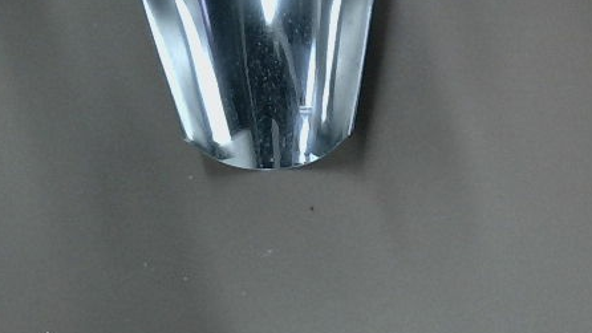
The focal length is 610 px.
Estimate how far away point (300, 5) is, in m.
0.242
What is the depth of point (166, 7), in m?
0.243
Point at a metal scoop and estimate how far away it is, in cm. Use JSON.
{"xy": [256, 37], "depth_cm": 24.7}
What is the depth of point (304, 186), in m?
0.272
